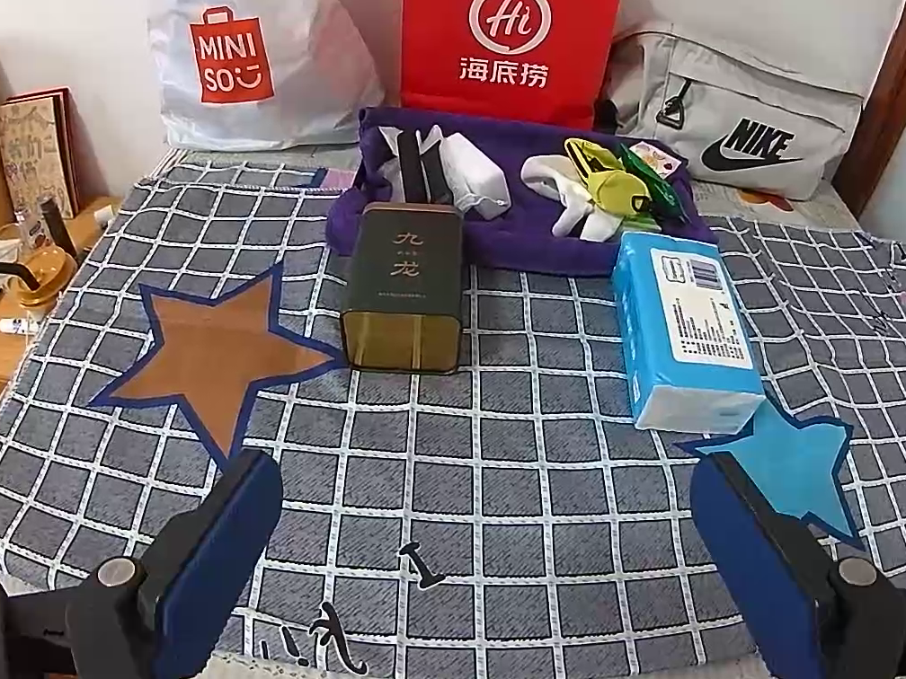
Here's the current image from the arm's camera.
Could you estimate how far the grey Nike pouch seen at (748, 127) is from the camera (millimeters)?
Approximately 584 mm
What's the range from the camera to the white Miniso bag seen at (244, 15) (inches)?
Approximately 16.7 in
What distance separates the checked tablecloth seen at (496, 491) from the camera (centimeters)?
Approximately 33.5 cm
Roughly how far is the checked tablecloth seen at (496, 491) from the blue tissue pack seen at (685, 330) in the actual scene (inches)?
Approximately 6.7 in
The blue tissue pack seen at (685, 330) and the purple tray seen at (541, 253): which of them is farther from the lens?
The purple tray
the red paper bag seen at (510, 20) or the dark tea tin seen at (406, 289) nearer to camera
The dark tea tin
